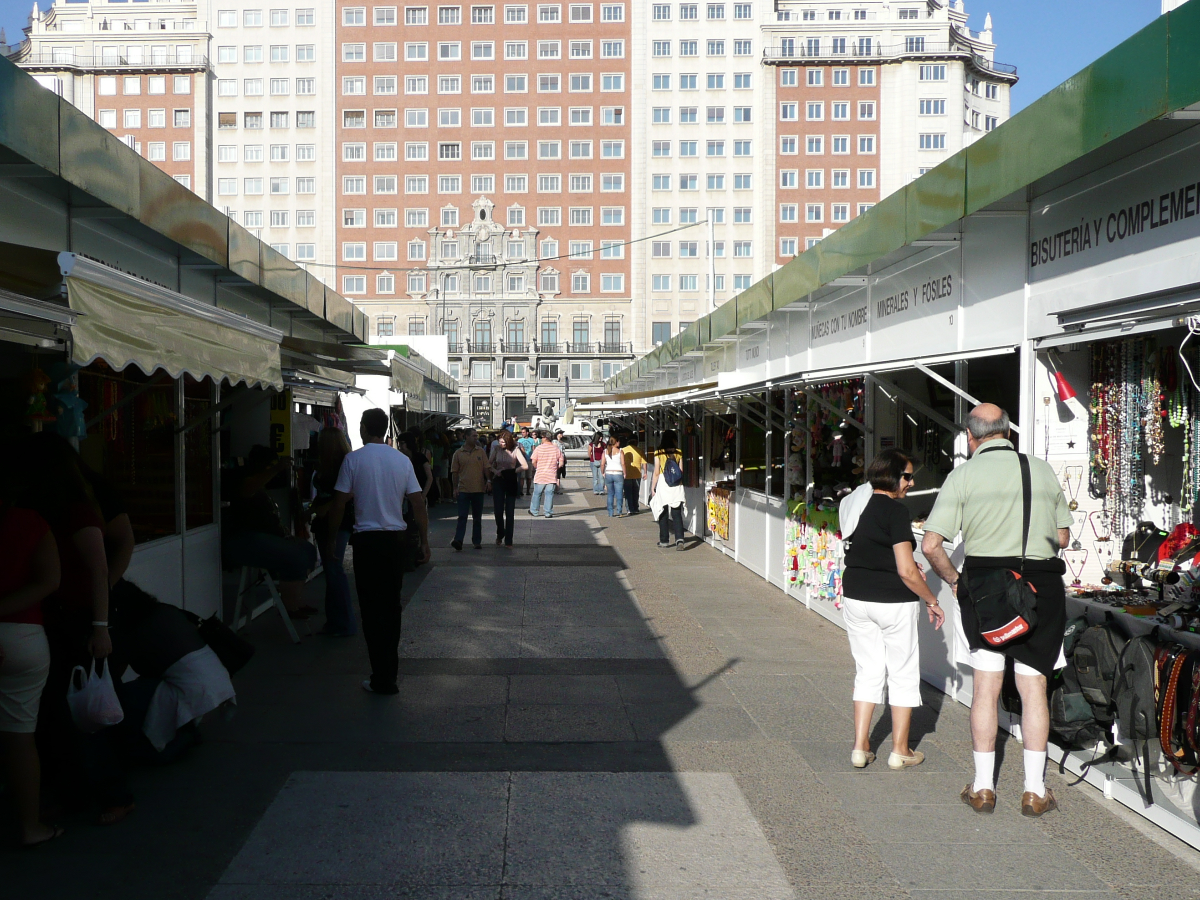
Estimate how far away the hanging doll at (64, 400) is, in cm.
591.8
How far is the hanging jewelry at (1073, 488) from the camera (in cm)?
673.8
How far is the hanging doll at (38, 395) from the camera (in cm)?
584.0
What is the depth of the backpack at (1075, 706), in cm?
554.3
